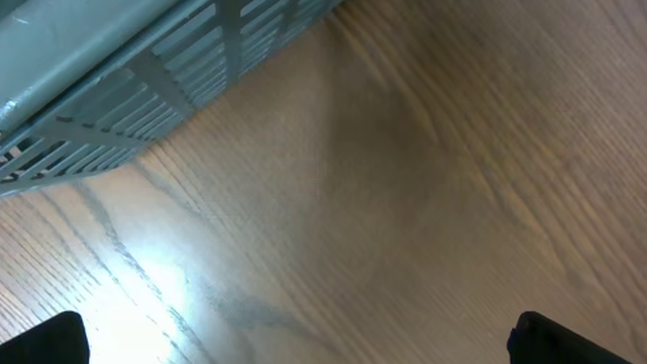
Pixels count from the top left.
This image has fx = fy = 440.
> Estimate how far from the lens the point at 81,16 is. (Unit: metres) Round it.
The point at 81,16 sits about 0.10 metres away.
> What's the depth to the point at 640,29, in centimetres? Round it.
I'd say 41 centimetres.
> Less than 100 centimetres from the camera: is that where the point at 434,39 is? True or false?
True
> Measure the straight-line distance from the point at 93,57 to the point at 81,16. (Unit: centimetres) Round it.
About 1 centimetre.
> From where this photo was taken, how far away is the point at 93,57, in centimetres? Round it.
11 centimetres from the camera.
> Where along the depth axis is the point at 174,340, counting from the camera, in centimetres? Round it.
35 centimetres, roughly.
